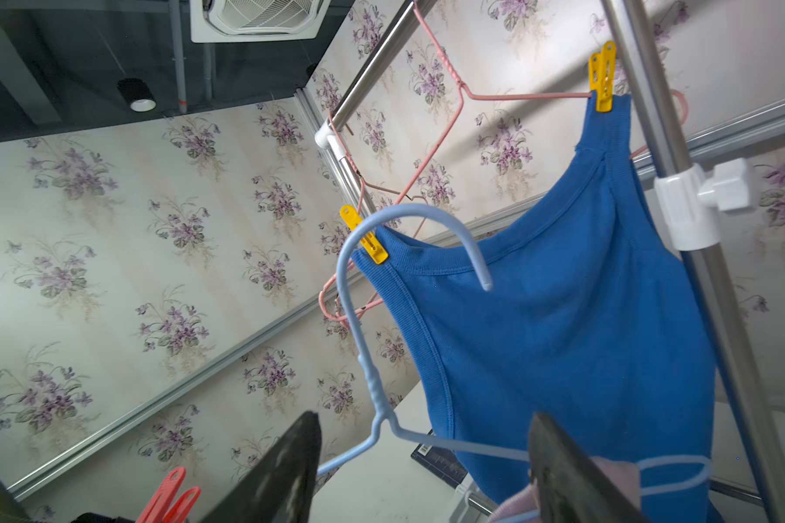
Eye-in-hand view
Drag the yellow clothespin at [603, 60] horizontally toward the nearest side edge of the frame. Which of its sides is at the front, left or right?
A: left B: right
B
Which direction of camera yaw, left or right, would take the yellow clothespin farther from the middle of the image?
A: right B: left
B
